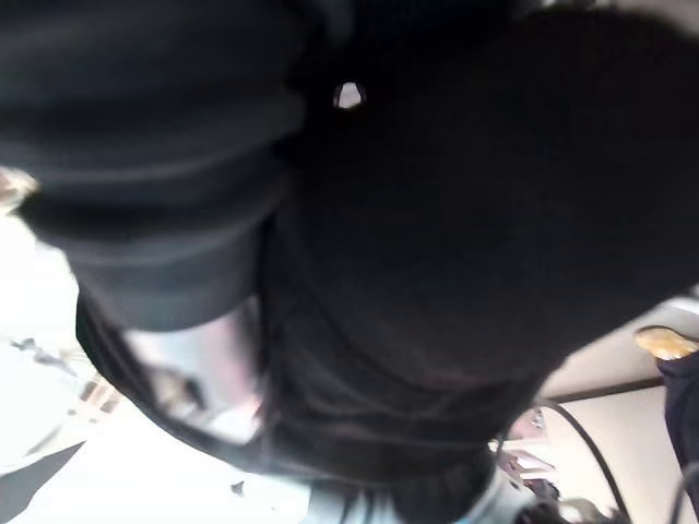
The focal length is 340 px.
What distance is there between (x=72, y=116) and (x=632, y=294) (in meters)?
0.108

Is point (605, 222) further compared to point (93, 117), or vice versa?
point (605, 222)

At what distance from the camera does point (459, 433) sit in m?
0.110

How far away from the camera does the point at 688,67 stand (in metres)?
0.066

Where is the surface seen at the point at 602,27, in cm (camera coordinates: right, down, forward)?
(5.4, -5.0, 6.8)

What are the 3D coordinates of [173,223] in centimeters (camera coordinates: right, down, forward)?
(-2.9, -1.0, 6.3)

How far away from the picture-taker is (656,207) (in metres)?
0.069

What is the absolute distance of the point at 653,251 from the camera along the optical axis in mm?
70

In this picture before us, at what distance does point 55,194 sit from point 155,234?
1.8 centimetres

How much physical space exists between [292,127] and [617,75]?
0.218ft

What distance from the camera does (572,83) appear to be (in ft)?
0.233

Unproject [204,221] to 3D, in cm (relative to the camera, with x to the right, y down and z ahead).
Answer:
(-2.4, -1.1, 6.4)

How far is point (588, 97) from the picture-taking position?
7.1 centimetres

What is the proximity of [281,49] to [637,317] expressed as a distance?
0.093 meters

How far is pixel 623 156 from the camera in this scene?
70 millimetres

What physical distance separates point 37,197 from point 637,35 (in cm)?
11.8

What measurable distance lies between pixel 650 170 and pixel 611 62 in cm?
2.3

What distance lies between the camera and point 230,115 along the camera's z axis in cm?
5.4

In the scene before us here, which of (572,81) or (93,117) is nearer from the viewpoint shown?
(93,117)

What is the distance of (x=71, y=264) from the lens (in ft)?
0.227
